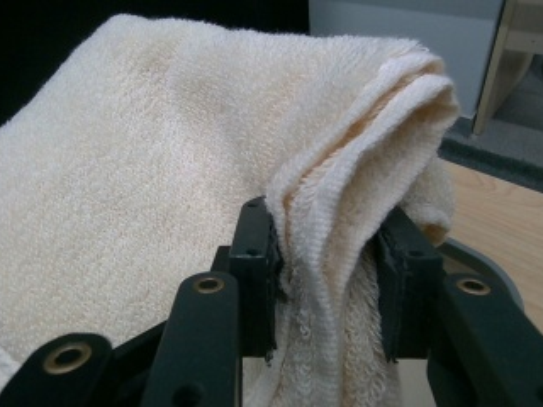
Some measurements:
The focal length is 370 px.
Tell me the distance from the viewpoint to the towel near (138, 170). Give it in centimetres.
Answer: 13.4
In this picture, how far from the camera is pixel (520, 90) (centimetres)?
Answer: 144.2
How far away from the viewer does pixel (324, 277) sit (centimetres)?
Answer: 7.9
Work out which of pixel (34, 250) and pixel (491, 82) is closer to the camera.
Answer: pixel (34, 250)
